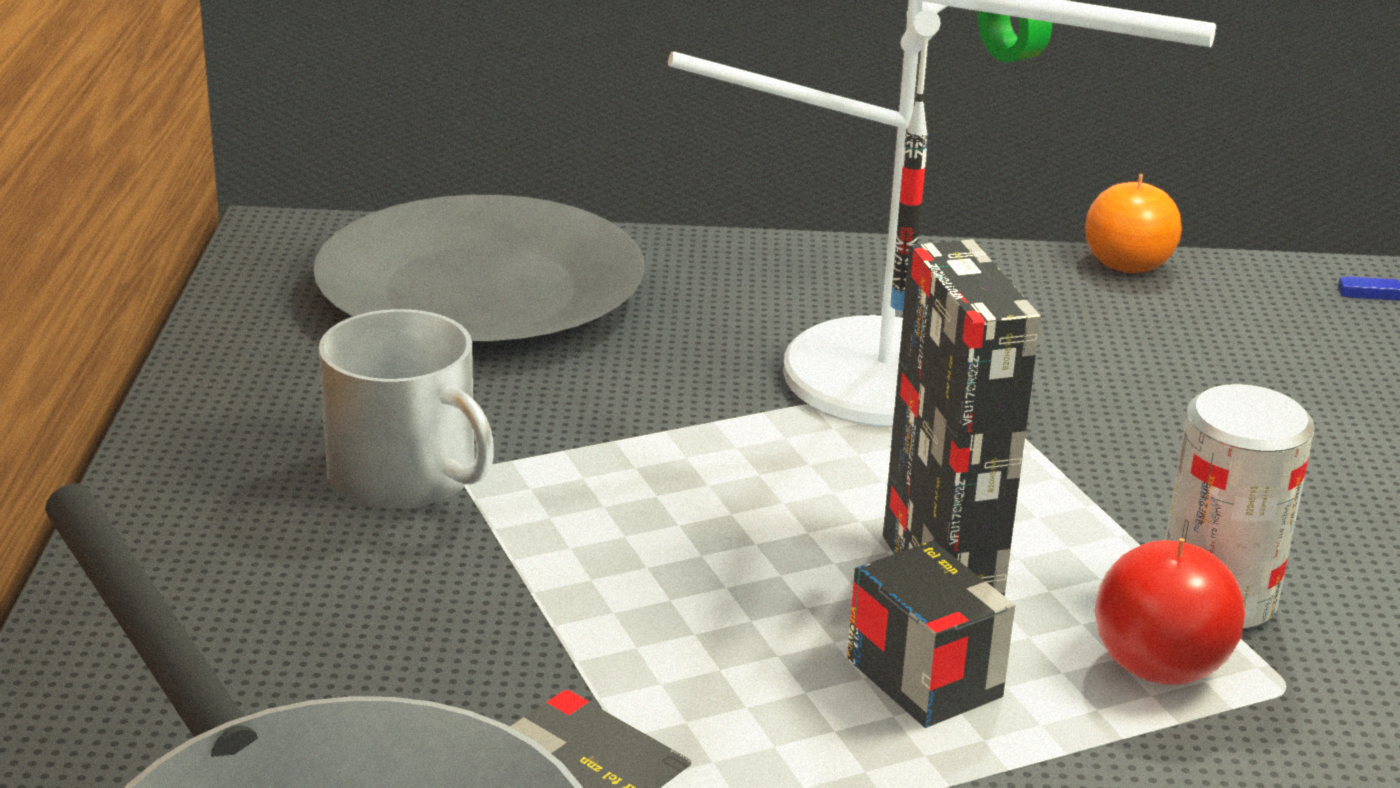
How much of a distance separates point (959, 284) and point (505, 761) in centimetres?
36.4

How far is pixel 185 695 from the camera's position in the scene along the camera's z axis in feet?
2.917

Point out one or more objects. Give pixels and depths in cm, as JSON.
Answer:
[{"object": "card", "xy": [600, 745], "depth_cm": 104.8}]

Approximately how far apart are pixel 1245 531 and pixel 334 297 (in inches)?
24.63

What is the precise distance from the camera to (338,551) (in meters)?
1.191

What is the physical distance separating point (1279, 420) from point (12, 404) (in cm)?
68.2

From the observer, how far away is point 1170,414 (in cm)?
135.7

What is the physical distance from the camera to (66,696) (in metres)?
1.070

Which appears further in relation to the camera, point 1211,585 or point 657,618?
point 657,618

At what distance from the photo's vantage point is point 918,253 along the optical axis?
111.9 cm

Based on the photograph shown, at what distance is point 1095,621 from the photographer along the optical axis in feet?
3.791

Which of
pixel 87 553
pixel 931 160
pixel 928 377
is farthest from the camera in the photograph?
pixel 931 160

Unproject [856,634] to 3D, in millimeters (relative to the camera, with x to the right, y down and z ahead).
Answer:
(82, 126, 1103)

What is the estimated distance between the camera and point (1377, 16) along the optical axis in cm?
439.0

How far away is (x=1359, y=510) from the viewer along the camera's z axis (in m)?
1.265

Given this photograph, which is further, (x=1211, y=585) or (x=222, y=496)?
(x=222, y=496)

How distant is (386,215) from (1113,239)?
0.522 meters

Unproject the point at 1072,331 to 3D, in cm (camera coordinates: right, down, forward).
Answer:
(25.6, -4.3, 145.2)
